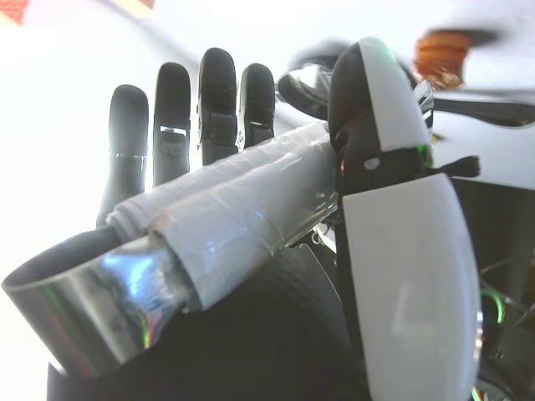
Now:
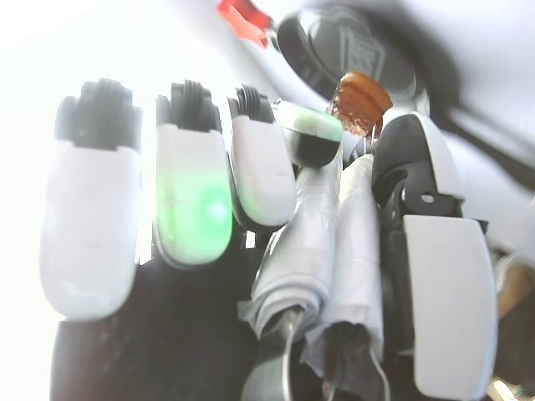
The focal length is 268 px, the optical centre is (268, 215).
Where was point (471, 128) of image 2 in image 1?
[435, 93]
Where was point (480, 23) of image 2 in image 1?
[388, 29]
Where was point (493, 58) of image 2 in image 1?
[411, 43]
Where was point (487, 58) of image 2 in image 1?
[408, 45]
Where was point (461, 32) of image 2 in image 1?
[383, 38]
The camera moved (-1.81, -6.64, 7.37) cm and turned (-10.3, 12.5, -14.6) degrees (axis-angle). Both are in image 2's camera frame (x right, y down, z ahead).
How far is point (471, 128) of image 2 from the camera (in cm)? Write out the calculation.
In image 1: (435, 93)
Lens distortion: too large to triangulate
Depth by eye ≈ 21.0 cm
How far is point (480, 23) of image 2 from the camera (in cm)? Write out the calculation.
In image 1: (388, 29)
Lens distortion: too large to triangulate
Depth by eye ≈ 13.4 cm
